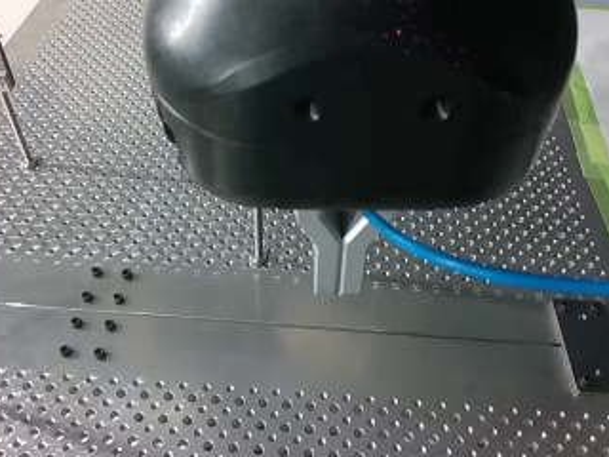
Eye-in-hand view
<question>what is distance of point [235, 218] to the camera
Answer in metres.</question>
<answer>Around 0.631 m</answer>
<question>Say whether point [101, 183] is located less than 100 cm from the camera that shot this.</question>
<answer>Yep</answer>
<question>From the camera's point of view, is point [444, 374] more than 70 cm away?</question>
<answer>Nope</answer>
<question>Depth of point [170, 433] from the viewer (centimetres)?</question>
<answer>Around 46.4 cm</answer>
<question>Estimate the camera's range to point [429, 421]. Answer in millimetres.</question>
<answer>Around 478 mm</answer>
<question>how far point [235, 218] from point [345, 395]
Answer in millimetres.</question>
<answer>Around 235 mm</answer>
